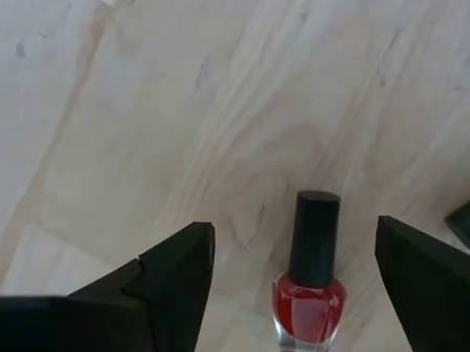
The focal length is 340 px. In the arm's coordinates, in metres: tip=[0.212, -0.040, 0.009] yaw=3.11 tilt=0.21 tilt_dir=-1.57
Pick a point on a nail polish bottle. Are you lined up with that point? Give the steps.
Nail polish bottle: pixel (309, 294)
Going straight down, the gripper lands at: (291, 218)
Error right in the image: about 0.007 m
Error up in the image: about -0.027 m
Image right, in the arm's axes = (cos(yaw), sin(yaw)) = (cos(3.11), sin(3.11)) = (-1.000, 0.032)
Image up, in the arm's axes = (-sin(yaw), cos(yaw)) = (-0.032, -1.000)
Move = error right * image right + error up * image up = 0.007 * (-1.000, 0.032) + (-0.027) * (-0.032, -1.000) = (-0.006, 0.027) m
Target = tip + move = (0.212, -0.040) + (-0.006, 0.027) = (0.206, -0.013) m
Distance to move = sqrt((-0.006)^2 + 0.027^2) = 0.028 m
Lined up (within 0.02 m)? 0.028 >= 0.02, so no
